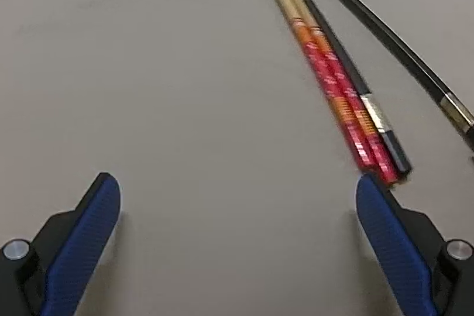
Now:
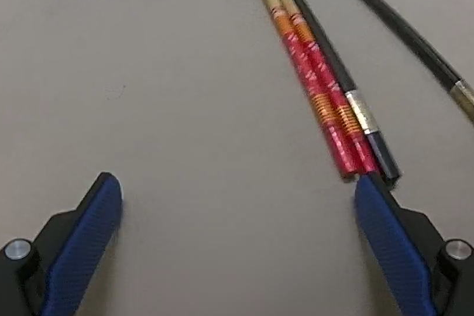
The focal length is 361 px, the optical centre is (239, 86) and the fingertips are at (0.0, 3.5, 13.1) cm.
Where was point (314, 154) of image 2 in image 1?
[324, 155]
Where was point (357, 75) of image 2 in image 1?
[369, 81]
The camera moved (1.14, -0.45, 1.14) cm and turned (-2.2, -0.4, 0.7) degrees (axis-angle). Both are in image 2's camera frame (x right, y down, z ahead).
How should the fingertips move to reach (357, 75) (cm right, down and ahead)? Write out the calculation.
In image 1: (369, 81)
Lens distortion: too large to triangulate
Estimated depth ≈ 14.2 cm
Right of the camera ≈ 4.8 cm
Down from the camera ≈ -0.5 cm
Offset = (right, down, depth) − fingertips = (4.8, -0.5, 14.2) − (0.0, 3.5, 13.1) = (4.8, -4.0, 1.1) cm
Between the fingers? no
